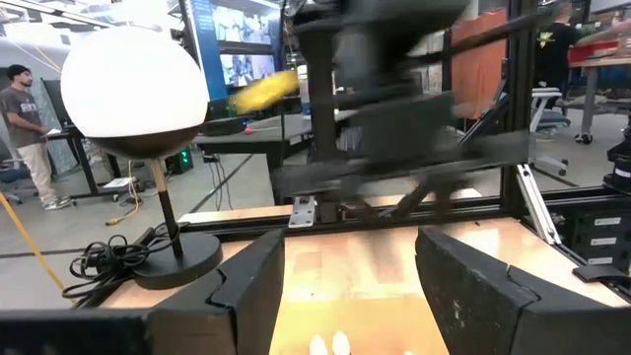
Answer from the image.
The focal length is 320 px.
Looking through the camera, point 93,195 is about 3.9 meters away.
From the lens, point 368,240 is about 0.6 meters away.
As the crow flies, point 368,240 to point 195,162 is 4.9 meters.
